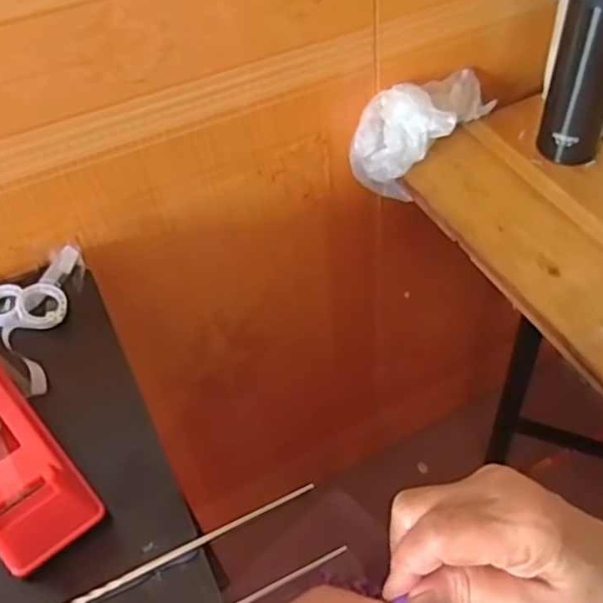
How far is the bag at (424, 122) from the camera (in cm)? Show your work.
Endpoints: (468, 69), (361, 185)
Actual size ≈ 16.7 cm
Size in the image = √((468 − 361)² + (185 − 69)²) = 158 px
Focal length ≈ 660 px
Distance = focal length × actual size / size in the image = 660 × 16.7 / 158 = 69.8 cm
